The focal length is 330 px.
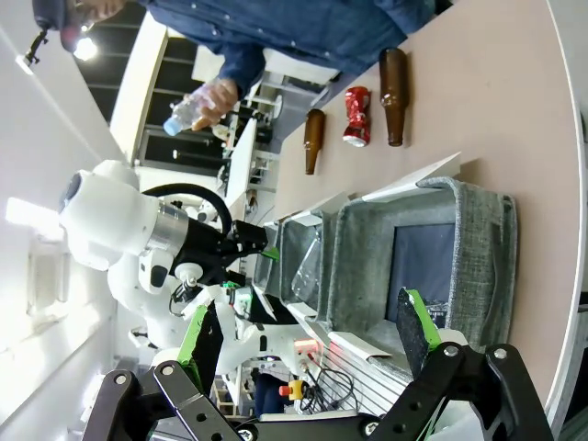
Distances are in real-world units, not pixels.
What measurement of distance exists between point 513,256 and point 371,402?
0.53 metres

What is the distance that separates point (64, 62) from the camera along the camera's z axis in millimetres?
2043

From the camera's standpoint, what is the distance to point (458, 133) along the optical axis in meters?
0.43

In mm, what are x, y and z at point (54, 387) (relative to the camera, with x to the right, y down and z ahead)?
(-2259, 1496, 2246)

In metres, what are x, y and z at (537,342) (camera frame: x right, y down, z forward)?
(0.250, 0.121, 0.270)

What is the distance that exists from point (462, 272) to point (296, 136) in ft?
3.24

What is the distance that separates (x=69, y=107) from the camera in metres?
2.38

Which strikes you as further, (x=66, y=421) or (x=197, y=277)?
(x=66, y=421)

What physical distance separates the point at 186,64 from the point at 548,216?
5661 mm

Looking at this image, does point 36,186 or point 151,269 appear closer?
point 151,269

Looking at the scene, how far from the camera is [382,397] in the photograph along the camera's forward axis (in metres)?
0.64

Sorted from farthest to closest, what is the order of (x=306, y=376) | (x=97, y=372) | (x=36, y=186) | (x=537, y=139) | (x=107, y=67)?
1. (x=107, y=67)
2. (x=97, y=372)
3. (x=36, y=186)
4. (x=306, y=376)
5. (x=537, y=139)

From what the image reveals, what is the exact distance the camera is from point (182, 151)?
502.8cm

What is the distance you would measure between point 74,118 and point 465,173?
10.883 feet

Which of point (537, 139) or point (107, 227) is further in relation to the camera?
point (107, 227)

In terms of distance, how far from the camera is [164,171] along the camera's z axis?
5.01m

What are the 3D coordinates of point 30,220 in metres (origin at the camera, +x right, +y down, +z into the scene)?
(-2.046, -0.046, 1.977)

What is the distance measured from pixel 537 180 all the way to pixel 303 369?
979 mm

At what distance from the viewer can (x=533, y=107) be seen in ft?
1.01

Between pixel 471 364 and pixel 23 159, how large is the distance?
265.4cm

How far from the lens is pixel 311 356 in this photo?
104.8 cm

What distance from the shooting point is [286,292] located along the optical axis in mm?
847

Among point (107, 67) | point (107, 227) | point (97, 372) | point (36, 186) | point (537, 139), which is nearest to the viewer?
point (537, 139)
